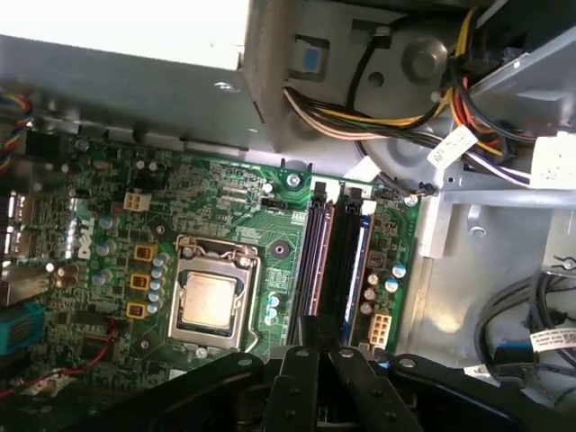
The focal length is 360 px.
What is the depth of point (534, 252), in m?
0.23
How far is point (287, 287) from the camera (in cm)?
22.2
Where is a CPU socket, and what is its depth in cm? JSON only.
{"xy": [219, 272], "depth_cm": 21.7}
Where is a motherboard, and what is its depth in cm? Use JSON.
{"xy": [196, 256], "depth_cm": 21.9}
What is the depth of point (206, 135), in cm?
19.5
